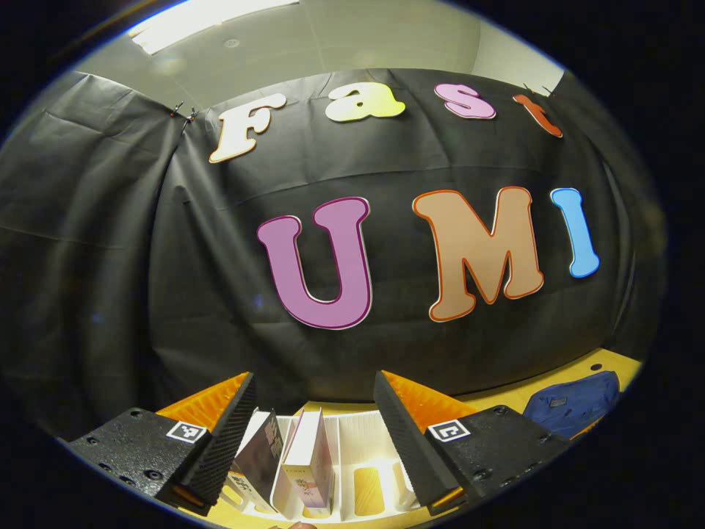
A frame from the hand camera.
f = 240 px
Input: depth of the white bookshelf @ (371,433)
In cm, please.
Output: 30.0 cm.
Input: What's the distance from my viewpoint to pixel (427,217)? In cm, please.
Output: 45.6 cm.
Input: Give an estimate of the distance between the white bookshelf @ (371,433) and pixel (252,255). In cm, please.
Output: 55.7 cm.
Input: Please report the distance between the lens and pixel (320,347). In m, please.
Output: 0.560 m.
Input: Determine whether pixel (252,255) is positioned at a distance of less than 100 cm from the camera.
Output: Yes.
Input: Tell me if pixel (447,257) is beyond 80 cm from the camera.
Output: No.
